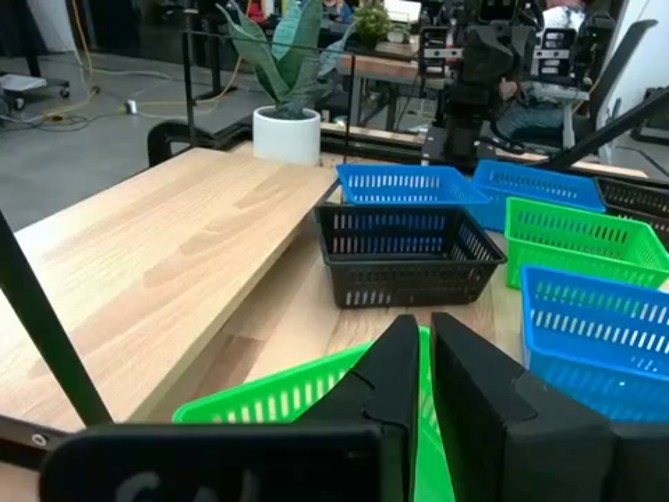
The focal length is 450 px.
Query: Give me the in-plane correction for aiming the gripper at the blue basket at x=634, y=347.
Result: 20.4 centimeters right, then 14.8 centimeters down
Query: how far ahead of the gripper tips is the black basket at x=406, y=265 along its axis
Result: 25.1 centimeters
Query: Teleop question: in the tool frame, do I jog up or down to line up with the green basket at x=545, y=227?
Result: Down
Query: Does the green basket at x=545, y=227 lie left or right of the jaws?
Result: Right
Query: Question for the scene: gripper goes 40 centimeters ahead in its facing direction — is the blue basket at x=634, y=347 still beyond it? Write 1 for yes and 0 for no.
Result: 0
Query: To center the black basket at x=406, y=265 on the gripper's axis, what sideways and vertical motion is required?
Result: 1.0 centimeters right, then 8.0 centimeters down
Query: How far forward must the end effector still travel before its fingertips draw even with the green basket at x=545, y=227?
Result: 38.9 centimeters
